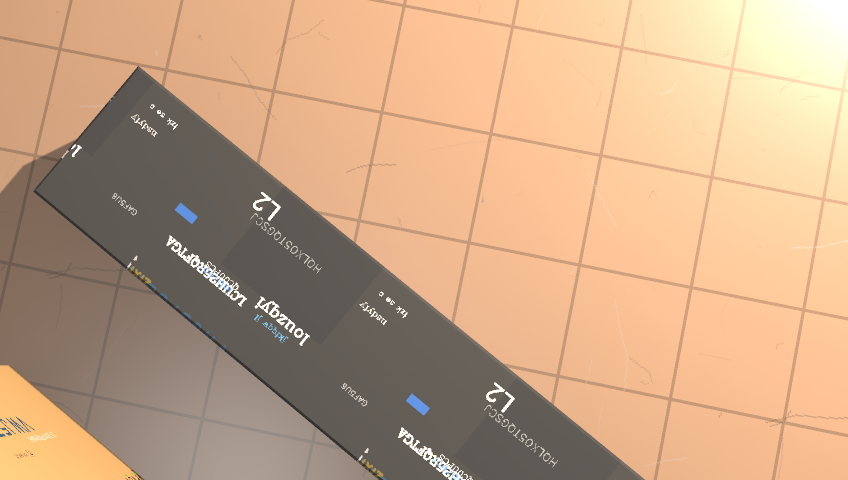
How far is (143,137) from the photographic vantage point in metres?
0.346

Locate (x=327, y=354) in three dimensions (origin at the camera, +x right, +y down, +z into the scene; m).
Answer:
(-0.026, 0.030, 0.340)

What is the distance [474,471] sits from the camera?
336mm

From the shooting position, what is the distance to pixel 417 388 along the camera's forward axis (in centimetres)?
33.8

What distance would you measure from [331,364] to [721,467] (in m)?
0.119

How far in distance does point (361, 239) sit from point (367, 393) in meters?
0.057

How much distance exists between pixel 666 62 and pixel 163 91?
0.482 ft

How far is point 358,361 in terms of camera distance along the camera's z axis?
1.113 feet

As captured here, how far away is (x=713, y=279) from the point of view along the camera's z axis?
1.229 feet

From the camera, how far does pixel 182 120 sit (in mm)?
347

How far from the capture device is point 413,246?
378 millimetres

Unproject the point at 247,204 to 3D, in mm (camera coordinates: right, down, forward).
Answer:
(-47, -10, 344)

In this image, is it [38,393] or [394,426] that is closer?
[394,426]

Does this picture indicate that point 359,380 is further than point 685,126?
No

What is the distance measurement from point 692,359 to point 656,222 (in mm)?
41

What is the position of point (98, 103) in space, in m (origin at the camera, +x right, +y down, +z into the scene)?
(-0.098, -0.041, 0.385)

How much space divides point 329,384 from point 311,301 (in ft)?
0.074

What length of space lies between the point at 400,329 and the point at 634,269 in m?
0.078

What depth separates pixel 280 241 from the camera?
1.124ft

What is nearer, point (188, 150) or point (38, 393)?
point (188, 150)

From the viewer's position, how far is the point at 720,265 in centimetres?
37.5
